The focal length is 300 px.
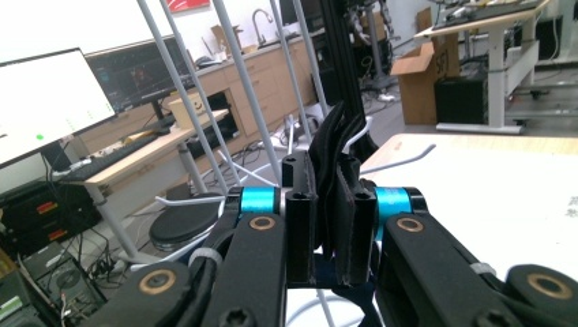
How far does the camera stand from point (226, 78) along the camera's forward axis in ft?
9.07

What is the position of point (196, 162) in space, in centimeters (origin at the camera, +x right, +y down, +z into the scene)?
(-83.1, -0.4, 266.5)

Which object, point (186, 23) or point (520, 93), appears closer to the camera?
point (520, 93)

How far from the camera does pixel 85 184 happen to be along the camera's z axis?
1.17 m

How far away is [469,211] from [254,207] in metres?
0.45

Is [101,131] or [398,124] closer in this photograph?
[101,131]

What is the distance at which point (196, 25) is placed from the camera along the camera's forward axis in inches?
117.51

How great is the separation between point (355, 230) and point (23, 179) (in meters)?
2.88

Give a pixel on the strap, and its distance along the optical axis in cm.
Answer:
[333,176], 9.7 cm

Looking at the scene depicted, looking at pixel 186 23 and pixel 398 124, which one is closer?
pixel 398 124

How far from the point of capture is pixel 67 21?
229.6 cm

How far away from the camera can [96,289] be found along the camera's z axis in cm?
136.1

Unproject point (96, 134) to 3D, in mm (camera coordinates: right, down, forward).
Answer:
(-1325, -199, 2016)

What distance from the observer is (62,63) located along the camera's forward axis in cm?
130.7

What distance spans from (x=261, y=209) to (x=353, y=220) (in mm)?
26

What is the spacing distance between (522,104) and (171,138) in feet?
7.59

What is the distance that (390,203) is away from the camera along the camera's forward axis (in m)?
0.08

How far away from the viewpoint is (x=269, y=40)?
11.342 ft
